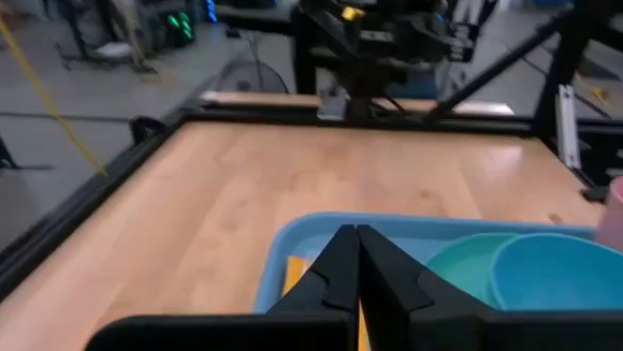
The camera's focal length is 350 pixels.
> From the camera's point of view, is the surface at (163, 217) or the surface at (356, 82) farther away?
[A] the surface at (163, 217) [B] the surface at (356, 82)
B
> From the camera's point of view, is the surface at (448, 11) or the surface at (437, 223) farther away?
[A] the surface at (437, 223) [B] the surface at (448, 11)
B
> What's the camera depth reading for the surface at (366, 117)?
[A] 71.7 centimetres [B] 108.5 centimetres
A
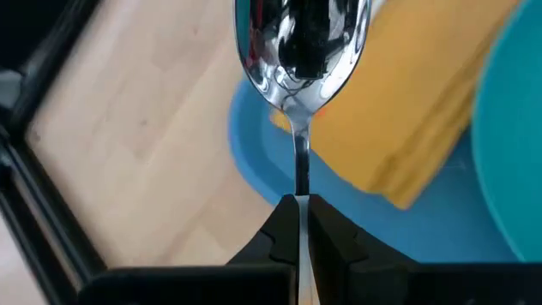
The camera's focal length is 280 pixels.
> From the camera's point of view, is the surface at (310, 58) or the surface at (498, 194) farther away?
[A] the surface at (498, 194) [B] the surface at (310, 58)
A
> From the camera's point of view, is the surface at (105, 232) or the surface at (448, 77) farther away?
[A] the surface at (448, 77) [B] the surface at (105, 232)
B
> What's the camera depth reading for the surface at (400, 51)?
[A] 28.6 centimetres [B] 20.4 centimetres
B
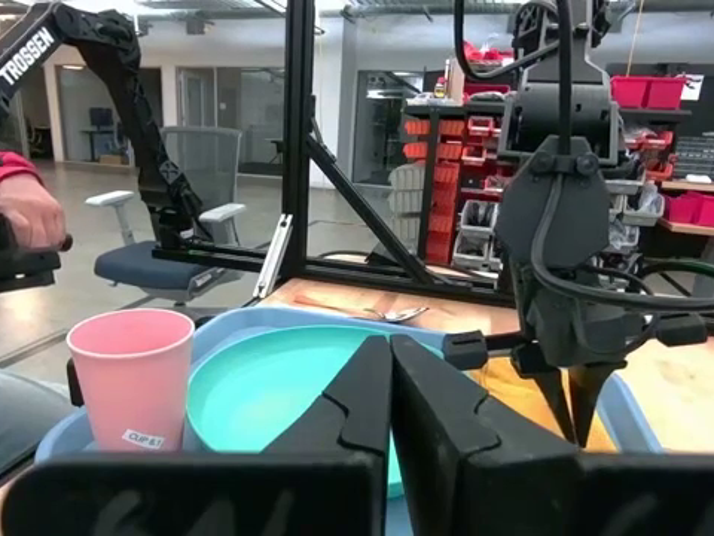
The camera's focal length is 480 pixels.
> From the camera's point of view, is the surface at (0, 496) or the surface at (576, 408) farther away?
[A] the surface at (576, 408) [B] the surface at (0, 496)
A
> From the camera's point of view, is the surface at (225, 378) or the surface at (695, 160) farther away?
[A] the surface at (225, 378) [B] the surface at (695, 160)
B
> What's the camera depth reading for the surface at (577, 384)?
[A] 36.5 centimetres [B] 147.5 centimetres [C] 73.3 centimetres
A
